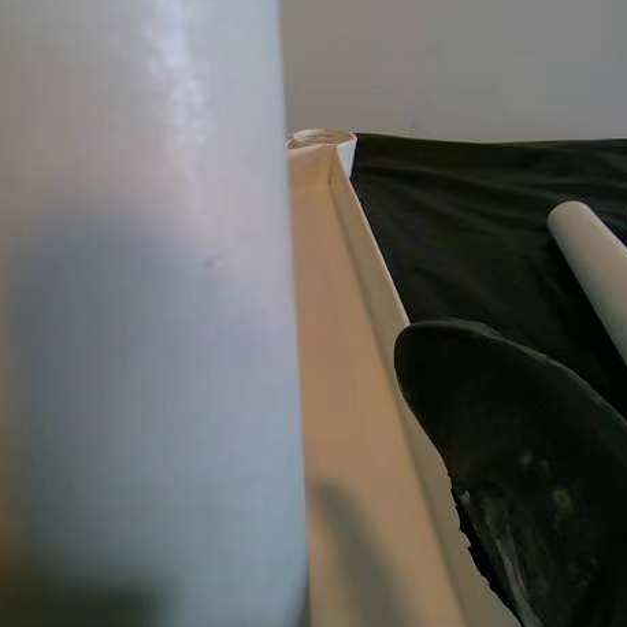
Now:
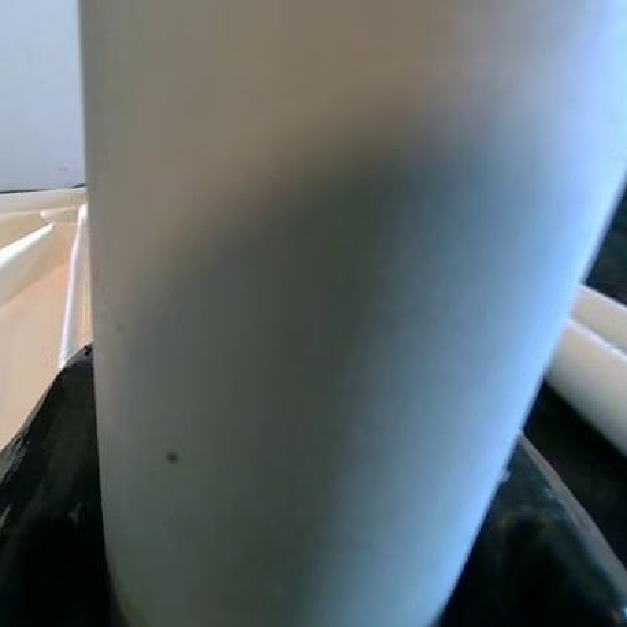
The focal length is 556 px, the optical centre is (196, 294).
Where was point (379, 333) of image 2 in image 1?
out of view
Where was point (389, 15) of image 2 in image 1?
out of view
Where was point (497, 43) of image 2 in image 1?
out of view
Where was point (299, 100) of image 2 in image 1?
out of view
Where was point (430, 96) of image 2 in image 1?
out of view
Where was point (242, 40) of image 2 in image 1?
out of view
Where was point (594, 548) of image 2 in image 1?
on the gripper
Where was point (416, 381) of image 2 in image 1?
out of view
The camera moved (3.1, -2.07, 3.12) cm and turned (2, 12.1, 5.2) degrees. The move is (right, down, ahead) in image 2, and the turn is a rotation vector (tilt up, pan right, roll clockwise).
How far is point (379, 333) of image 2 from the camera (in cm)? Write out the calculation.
Match in image 1: out of view, so can't triangulate
Estimated depth ≈ 5.2 cm
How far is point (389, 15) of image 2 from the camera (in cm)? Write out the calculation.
Match in image 1: out of view, so can't triangulate
Estimated depth ≈ 4.3 cm
